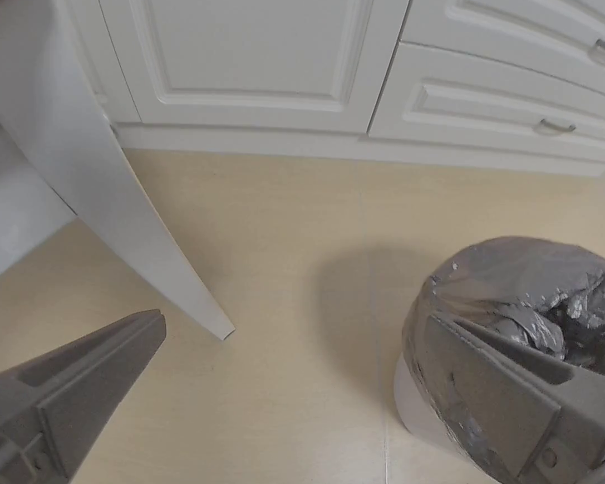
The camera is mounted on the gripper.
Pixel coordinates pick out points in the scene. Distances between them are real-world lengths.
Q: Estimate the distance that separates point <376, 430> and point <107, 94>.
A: 0.646 m.
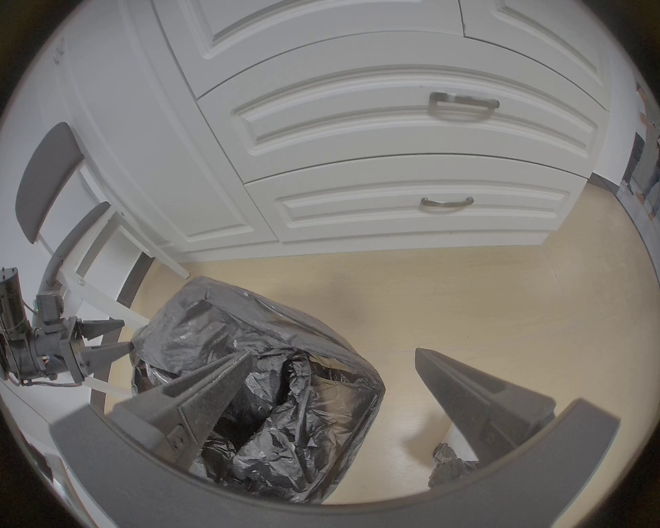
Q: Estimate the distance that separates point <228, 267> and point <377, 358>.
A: 0.558 m.
